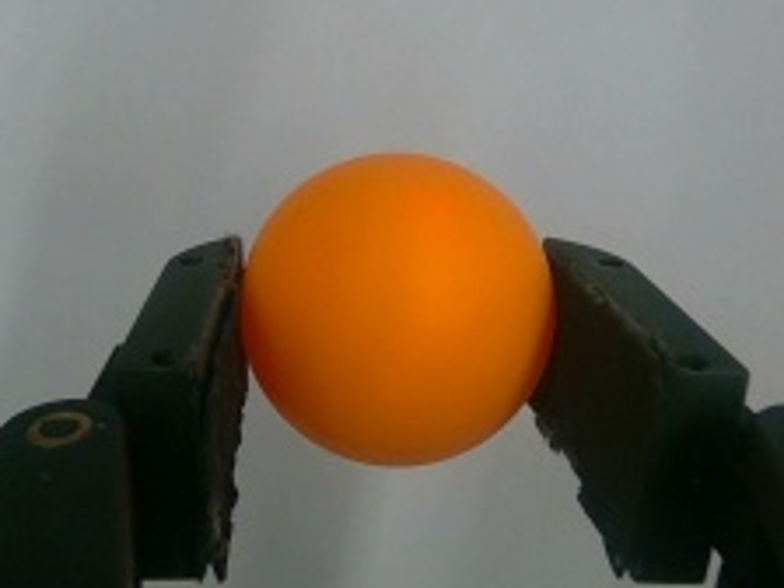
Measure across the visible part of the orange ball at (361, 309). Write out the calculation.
Real span ≈ 3.4 cm
Endpoints: (243, 309), (551, 309)
Span in pixels = 551 - 243 = 308 px
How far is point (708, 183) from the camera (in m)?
0.183
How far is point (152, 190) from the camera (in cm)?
20.2
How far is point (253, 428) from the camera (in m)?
0.187
